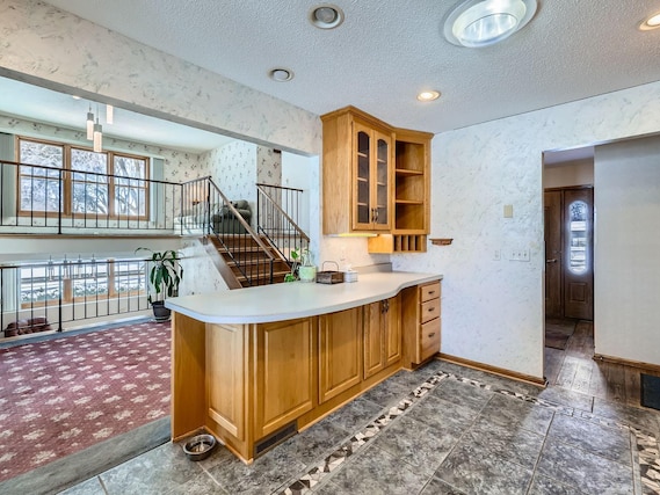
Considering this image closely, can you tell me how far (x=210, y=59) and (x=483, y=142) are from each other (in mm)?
2564

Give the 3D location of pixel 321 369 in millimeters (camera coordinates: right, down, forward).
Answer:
(-56, 859, 2235)

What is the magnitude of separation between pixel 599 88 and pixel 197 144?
671 centimetres

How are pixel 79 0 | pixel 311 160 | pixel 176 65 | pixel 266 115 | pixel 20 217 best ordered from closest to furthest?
pixel 79 0 < pixel 176 65 < pixel 266 115 < pixel 311 160 < pixel 20 217

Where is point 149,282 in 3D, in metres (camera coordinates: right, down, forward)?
(-3.69, 0.71, 6.49)

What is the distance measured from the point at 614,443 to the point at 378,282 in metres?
1.87

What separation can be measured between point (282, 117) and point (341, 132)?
55 centimetres

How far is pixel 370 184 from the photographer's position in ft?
10.1

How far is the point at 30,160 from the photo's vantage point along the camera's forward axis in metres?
5.55

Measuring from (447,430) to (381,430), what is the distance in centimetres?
45

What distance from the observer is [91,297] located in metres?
6.24

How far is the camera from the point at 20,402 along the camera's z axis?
8.39 feet

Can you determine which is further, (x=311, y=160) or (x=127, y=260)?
(x=127, y=260)

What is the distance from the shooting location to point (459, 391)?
271 centimetres

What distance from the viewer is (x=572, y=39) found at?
1782 millimetres

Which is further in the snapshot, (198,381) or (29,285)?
(29,285)

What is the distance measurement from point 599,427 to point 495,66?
101 inches

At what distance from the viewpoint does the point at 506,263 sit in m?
3.04

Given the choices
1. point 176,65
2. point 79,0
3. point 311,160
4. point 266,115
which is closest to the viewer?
point 79,0

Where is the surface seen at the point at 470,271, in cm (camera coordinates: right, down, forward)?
(146, 25, 328)

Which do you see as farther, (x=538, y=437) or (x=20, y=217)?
(x=20, y=217)

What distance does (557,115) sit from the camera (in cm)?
273

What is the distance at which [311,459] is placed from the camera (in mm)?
1863
